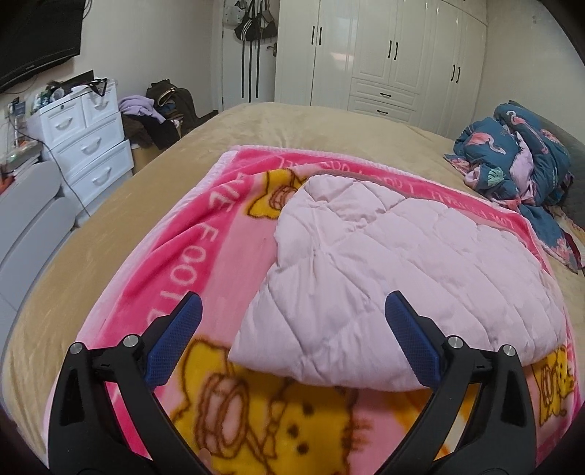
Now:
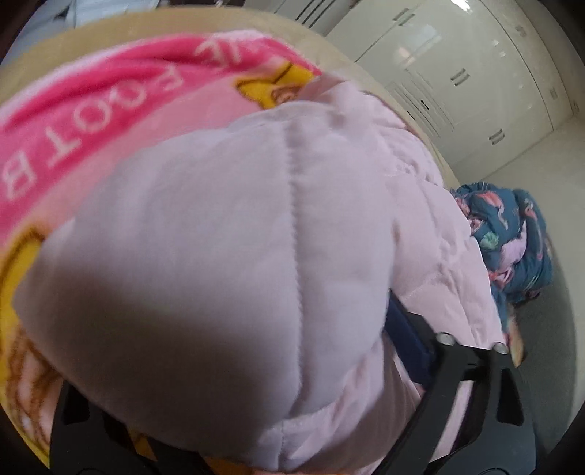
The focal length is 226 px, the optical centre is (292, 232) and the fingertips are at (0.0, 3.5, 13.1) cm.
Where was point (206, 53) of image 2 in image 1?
[216, 202]
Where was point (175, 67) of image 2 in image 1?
[205, 222]
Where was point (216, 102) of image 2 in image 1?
[244, 233]
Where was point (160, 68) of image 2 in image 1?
[199, 228]
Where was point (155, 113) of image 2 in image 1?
[219, 259]
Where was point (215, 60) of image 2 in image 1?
[224, 204]
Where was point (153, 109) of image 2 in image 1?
[215, 257]
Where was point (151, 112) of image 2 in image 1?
[216, 259]
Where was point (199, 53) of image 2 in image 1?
[212, 205]
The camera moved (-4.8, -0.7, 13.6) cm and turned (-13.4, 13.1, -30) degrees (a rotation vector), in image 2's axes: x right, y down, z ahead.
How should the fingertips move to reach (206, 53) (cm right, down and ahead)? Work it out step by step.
Match in image 1: (216, 202)
Lens distortion: too large to triangulate
Estimated depth: about 18.6 cm
Right of the camera: about -10.1 cm
Down from the camera: about -21.0 cm
From the fingertips = (right, down, depth) - fingertips = (-10.1, -21.0, 18.6) - (0.0, 3.5, 13.1) = (-10.1, -24.5, 5.5) cm
Would the fingertips close on that exact spot? no
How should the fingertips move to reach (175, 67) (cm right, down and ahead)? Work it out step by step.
Match in image 1: (205, 222)
Lens distortion: too large to triangulate
Estimated depth: about 16.7 cm
Right of the camera: about -12.5 cm
Down from the camera: about -17.7 cm
From the fingertips = (right, down, depth) - fingertips = (-12.5, -17.7, 16.7) - (0.0, 3.5, 13.1) = (-12.5, -21.2, 3.6) cm
Would the fingertips close on that exact spot? no
